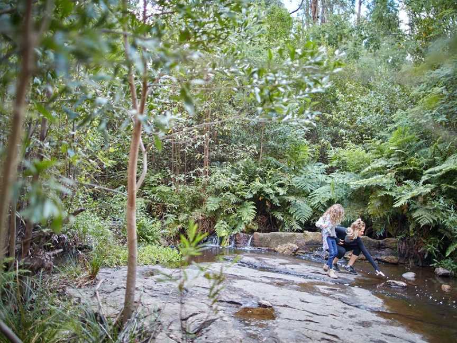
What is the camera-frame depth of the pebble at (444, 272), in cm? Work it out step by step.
Edges: (434, 270), (452, 274)
True span parallel to the image plane ≈ 38.7 cm
Span in pixels = sqrt((452 - 434)^2 + (274 - 270)^2) = 18 px
Focal length ≈ 360 px
Depth = focal length * true span / span in pixels = 360 * 38.7 / 18 = 774.0 cm
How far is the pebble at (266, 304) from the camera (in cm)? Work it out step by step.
Edges: (257, 303), (272, 304)
True span parallel to the image plane ≈ 18.0 cm
Span in pixels = sqrt((272 - 257)^2 + (304 - 303)^2) = 15 px
Depth = focal length * true span / span in pixels = 360 * 18.0 / 15 = 432.0 cm
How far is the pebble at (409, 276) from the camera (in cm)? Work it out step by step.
Edges: (402, 274), (415, 276)
True span parallel to the image plane ≈ 27.4 cm
Span in pixels = sqrt((415 - 402)^2 + (276 - 274)^2) = 13 px
Depth = focal length * true span / span in pixels = 360 * 27.4 / 13 = 758.8 cm
